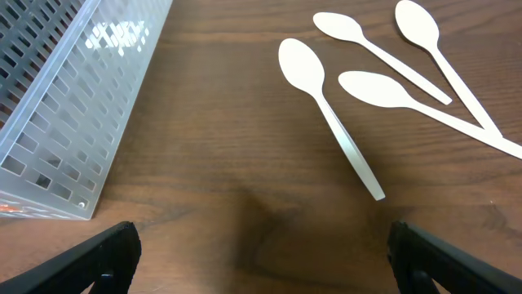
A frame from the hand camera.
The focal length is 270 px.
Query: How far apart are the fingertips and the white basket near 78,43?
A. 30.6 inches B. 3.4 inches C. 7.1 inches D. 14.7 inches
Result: C.
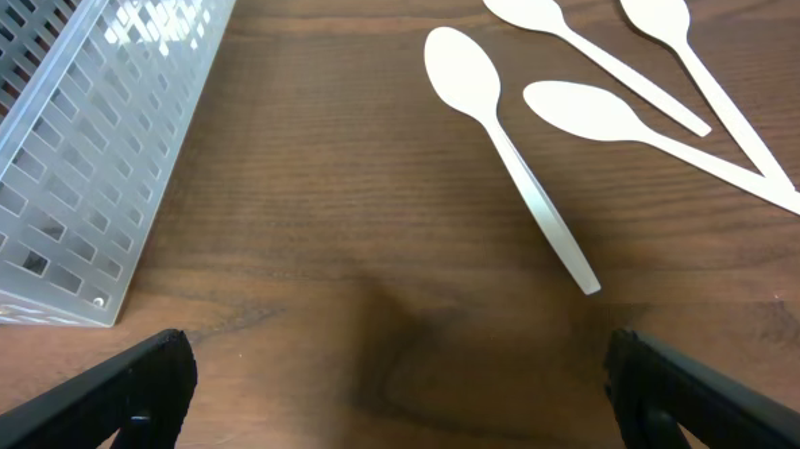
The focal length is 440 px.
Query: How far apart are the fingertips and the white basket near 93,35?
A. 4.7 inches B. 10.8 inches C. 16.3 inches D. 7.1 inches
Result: D.
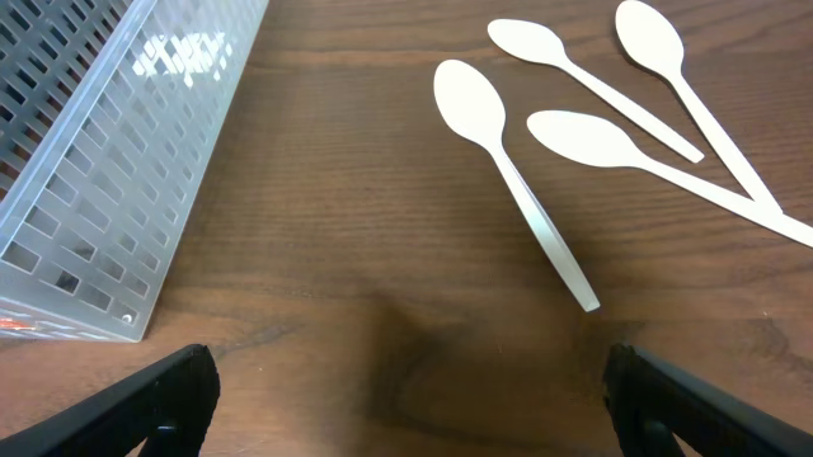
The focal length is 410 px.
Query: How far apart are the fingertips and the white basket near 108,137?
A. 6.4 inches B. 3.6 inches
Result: A.
